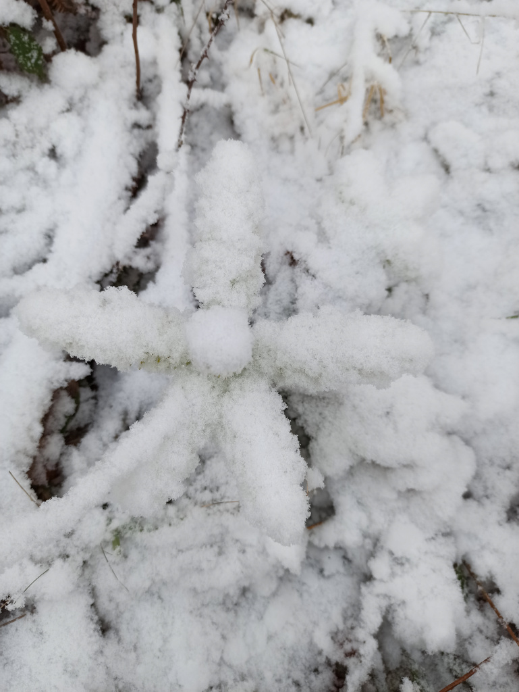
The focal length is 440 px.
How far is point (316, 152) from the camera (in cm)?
30.0
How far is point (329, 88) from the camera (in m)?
0.307
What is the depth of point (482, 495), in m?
0.275
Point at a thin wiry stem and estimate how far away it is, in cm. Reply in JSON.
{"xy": [482, 45], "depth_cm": 29.2}
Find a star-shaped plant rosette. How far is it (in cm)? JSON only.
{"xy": [221, 362], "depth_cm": 19.8}
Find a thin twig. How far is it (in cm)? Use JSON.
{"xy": [453, 12], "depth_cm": 29.6}
